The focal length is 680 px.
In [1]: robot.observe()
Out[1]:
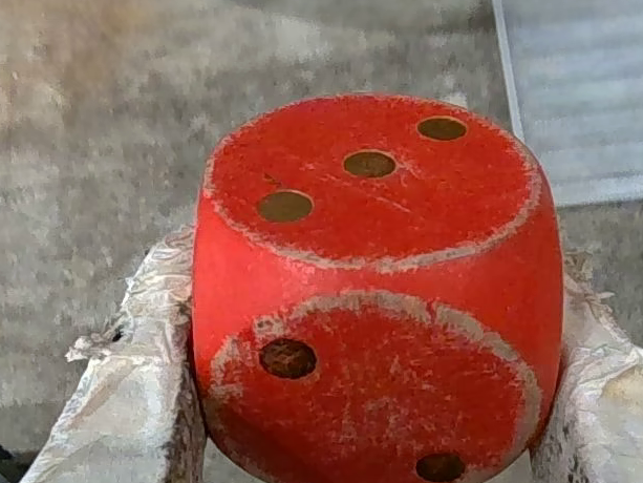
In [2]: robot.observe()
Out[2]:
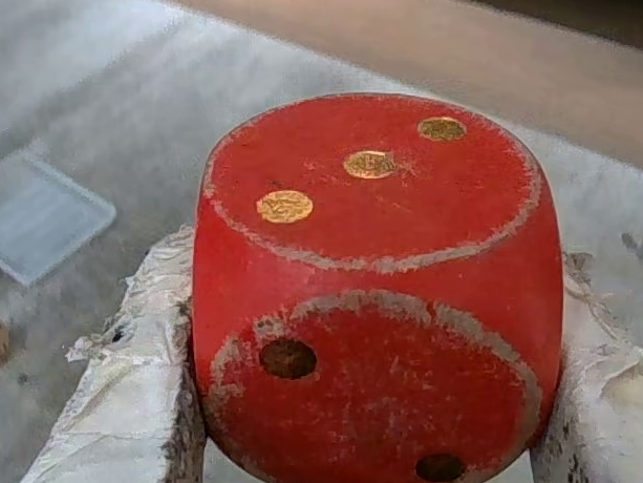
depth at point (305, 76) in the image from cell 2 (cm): 132
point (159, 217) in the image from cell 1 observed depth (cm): 68
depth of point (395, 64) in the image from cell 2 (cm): 133
